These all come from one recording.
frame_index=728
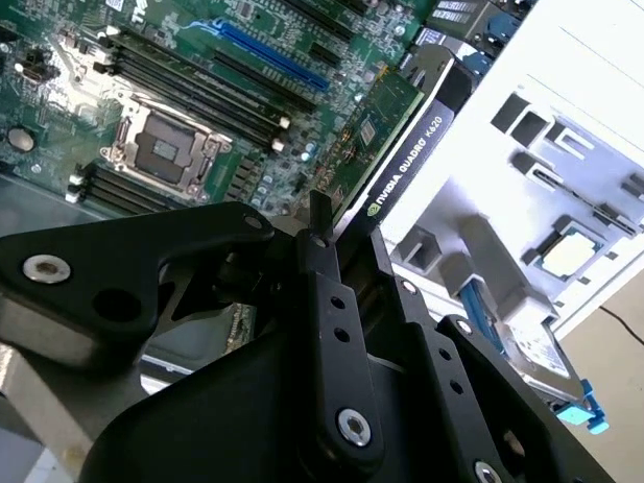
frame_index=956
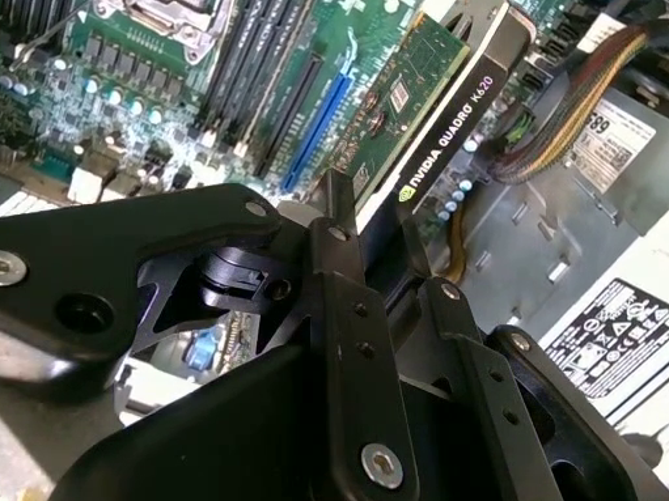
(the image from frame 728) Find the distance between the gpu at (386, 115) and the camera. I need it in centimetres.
13.0 cm

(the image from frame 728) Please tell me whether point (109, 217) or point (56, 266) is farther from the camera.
point (109, 217)

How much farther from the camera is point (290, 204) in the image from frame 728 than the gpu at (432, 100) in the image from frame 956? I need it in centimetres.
25.9 cm

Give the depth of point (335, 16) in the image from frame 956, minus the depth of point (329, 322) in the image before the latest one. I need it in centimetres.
21.9 cm

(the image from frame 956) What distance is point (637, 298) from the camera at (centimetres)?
23.3 cm

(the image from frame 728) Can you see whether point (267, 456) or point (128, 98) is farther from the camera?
point (128, 98)

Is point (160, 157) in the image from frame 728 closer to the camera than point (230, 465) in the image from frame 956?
no

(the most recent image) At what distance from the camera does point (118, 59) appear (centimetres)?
31.3 cm

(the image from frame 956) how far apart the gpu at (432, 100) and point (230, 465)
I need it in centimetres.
10.4 cm

